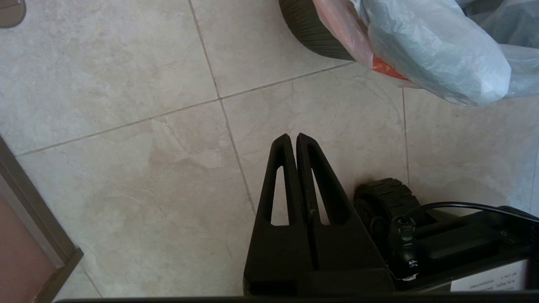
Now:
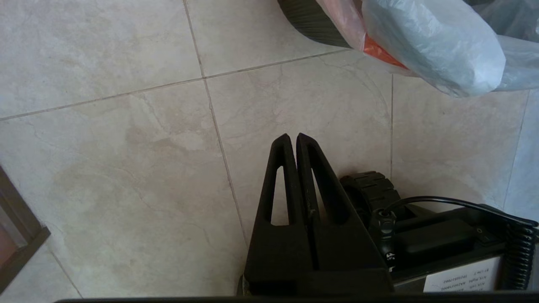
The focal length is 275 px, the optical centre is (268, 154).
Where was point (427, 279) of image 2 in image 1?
[452, 285]
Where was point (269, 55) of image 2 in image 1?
[280, 73]
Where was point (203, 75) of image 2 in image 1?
[218, 97]
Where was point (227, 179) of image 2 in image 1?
[246, 194]
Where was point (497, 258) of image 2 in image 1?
[525, 261]
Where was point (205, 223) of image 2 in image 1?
[227, 237]
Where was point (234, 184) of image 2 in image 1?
[253, 198]
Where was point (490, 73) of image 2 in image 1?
[497, 83]
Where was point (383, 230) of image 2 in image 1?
[403, 238]
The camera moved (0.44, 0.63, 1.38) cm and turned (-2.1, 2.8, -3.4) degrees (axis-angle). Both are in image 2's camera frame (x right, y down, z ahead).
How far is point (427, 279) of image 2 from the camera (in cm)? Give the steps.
Match in image 1: (452, 285)
Lens distortion: small
Without the rotation = (452, 285) rotated by (2.1, -2.8, 3.4) degrees = (423, 279)
Shift in x = 423 - 427 = -4 px, too small to triangulate
Depth ≈ 28.3 cm
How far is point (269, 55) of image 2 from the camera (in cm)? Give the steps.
Match in image 1: (280, 73)
Lens distortion: small
Without the rotation = (280, 73) rotated by (2.1, -2.8, 3.4) degrees = (272, 63)
Shift in y = 63 - 55 = 8 px, too small to triangulate
Depth ≈ 40.6 cm
